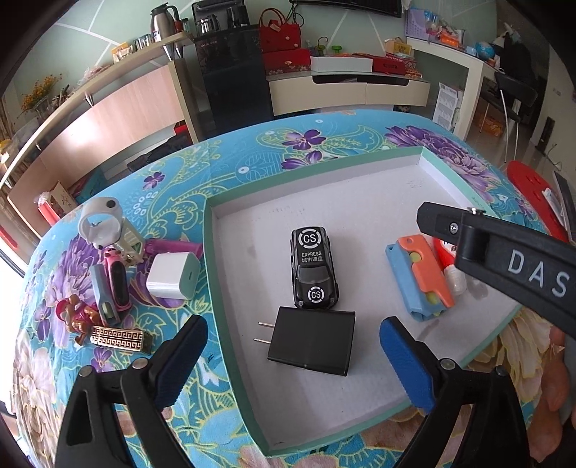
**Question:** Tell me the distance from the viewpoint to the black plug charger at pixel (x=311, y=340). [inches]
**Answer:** 5.1 in

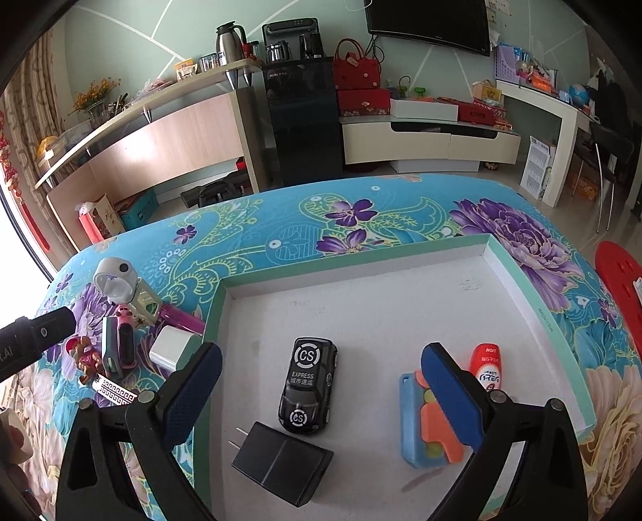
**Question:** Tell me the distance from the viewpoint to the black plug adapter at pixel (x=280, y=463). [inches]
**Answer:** 4.4 in

